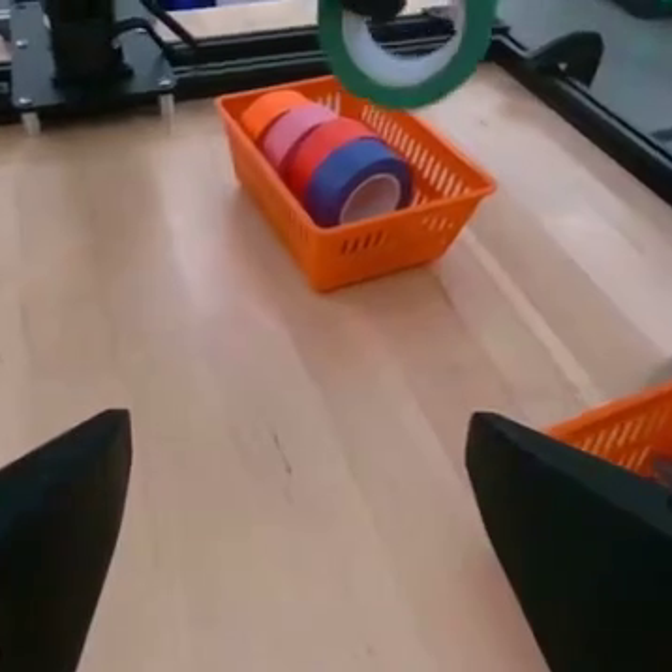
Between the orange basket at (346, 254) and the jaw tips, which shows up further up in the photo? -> The orange basket at (346, 254).
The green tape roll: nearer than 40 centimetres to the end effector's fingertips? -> Yes.
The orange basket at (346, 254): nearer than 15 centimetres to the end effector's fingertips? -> No.
